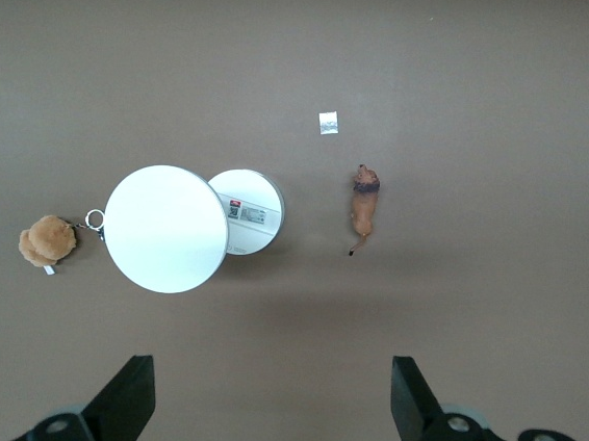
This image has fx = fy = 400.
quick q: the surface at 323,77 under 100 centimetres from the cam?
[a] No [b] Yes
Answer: [b] Yes
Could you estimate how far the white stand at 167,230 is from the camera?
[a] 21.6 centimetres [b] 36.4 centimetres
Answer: [b] 36.4 centimetres
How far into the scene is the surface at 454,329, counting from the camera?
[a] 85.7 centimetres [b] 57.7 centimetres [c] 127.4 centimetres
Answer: [b] 57.7 centimetres
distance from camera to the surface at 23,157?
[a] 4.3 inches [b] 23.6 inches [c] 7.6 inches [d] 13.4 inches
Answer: [b] 23.6 inches
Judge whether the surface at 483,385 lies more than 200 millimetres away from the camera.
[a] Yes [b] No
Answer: [a] Yes
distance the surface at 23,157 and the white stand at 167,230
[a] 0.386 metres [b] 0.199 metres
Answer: [a] 0.386 metres
